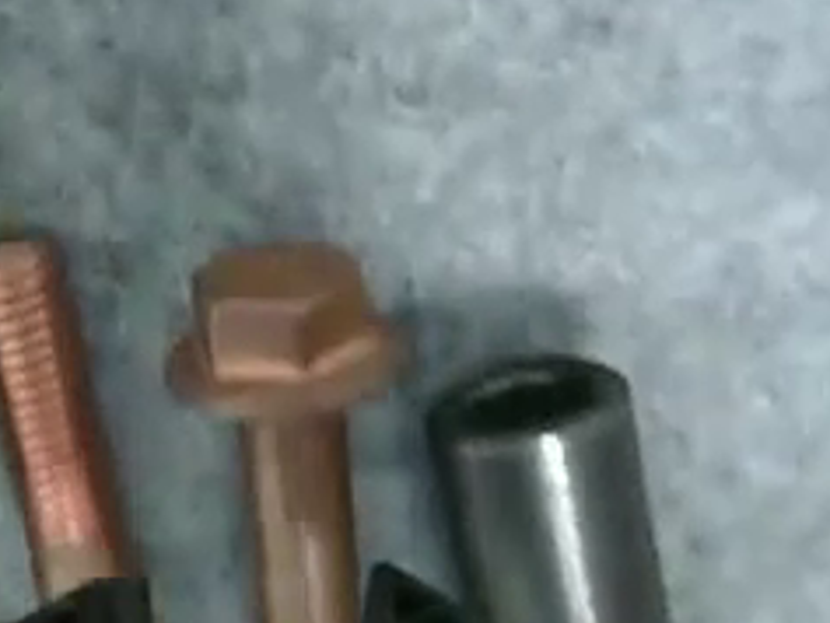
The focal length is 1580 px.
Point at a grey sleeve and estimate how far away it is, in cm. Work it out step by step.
Position in the image: (565, 537)
Edges: (465, 577), (655, 544)
Apparent span = √((655 − 465)² + (577 − 544)²) = 193 px
True span ≈ 1.6 cm
Depth = focal length × true span ÷ apparent span = 1580 × 1.6 ÷ 193 = 13.1 cm
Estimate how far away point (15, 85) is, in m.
0.140
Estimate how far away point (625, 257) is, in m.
0.142
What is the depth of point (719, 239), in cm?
14.1
